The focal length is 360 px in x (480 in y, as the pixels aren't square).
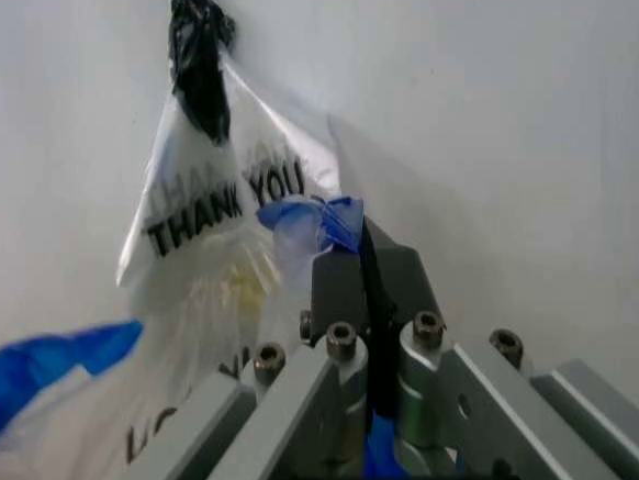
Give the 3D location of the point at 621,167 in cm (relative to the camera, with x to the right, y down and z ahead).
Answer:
(29.8, -5.4, 34.4)

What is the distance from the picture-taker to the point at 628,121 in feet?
1.098

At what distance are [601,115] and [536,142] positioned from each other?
0.058 m

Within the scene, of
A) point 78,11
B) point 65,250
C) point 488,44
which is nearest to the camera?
point 488,44

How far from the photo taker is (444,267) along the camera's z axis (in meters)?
0.409

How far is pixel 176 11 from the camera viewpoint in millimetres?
392

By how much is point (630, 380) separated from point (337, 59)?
419mm

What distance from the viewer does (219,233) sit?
0.453 meters

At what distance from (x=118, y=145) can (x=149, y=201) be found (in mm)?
129

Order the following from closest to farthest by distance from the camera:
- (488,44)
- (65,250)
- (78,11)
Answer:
(488,44)
(78,11)
(65,250)

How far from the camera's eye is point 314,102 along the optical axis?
1.317 feet

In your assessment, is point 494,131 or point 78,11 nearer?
point 494,131

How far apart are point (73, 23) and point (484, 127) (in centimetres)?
50.9

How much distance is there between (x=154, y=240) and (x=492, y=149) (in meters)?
0.377

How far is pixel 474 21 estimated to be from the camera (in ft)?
1.135

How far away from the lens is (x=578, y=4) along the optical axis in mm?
323

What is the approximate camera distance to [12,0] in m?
0.463

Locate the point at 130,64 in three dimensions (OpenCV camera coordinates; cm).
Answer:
(-23.9, -16.6, 44.4)

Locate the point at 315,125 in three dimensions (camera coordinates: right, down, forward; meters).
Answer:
(-0.004, -0.091, 0.376)

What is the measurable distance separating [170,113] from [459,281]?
362 mm

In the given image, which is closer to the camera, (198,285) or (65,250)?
(198,285)

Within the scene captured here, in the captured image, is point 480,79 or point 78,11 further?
point 78,11

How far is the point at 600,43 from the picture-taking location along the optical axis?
1.070 feet
